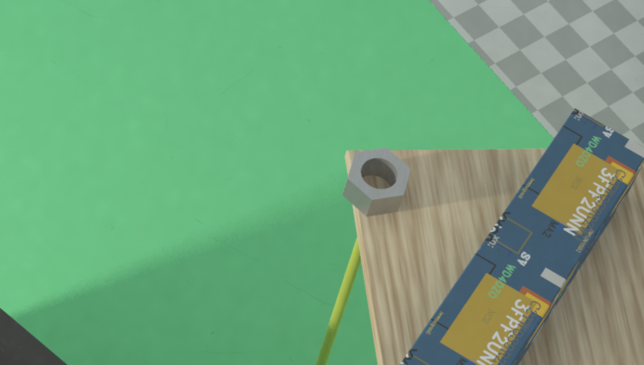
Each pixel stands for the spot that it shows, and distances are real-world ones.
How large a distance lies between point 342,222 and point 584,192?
37.7cm

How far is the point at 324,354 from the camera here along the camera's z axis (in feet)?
4.42

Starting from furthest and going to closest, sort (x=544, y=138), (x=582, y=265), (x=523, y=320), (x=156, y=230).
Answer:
1. (x=544, y=138)
2. (x=156, y=230)
3. (x=582, y=265)
4. (x=523, y=320)

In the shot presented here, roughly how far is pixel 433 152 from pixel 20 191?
0.39m

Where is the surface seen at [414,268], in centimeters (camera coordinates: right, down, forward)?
(5.0, 4.7, 116.5)

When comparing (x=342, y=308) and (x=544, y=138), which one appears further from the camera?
(x=544, y=138)

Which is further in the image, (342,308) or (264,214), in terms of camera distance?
(264,214)

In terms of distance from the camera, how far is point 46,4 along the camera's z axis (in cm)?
158.1

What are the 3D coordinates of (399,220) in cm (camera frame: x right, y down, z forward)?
(4.3, 2.1, 118.1)

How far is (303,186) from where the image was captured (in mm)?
1527

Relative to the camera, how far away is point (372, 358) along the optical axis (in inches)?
57.34

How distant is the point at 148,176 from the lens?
151.0 cm

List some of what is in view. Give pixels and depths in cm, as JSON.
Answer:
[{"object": "nut", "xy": [380, 168], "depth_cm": 118.9}]

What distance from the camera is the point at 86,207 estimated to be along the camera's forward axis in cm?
148.7

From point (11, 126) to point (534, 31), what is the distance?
41.72 inches

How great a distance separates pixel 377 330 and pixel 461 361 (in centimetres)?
6.7

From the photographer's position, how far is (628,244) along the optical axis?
47.15 inches

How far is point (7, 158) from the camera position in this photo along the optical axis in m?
1.50
